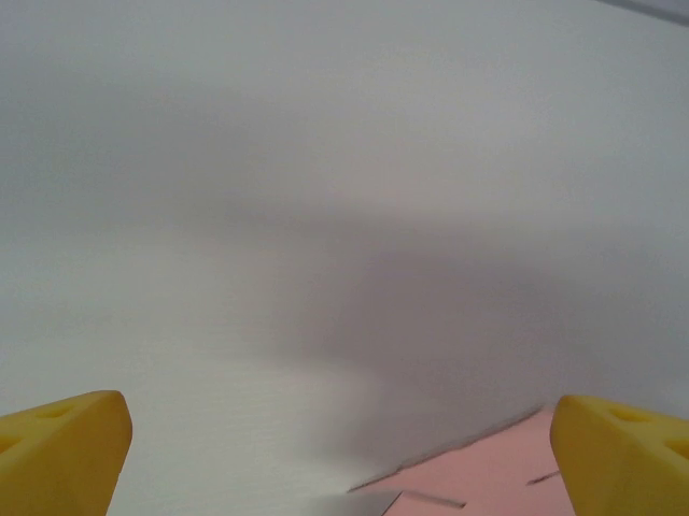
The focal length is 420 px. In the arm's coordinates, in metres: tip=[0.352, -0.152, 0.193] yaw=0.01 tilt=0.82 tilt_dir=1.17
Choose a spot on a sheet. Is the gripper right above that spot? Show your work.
Sheet: at (484, 473)
Going straight down, the gripper lands at: (230, 391)
Error right in the picture ≈ 0.180 m
Error up in the picture ≈ -0.058 m
Picture right, in the arm's axes = (cos(yaw), sin(yaw)) = (cos(0.01), sin(0.01)) = (1.000, 0.010)
Picture up, in the arm's axes = (-sin(yaw), cos(yaw)) = (-0.010, 1.000)
Move = error right × picture right + error up × picture up = 0.180 × (1.000, 0.010) + (-0.058) × (-0.010, 1.000) = (0.181, -0.056) m
New position = tip + move = (0.352, -0.152) + (0.181, -0.056) = (0.533, -0.208) m
Distance to move = √(0.181² + (-0.056)²) = 0.189 m
Lined up (within 0.02 m)? 0.189 ≥ 0.02, so no
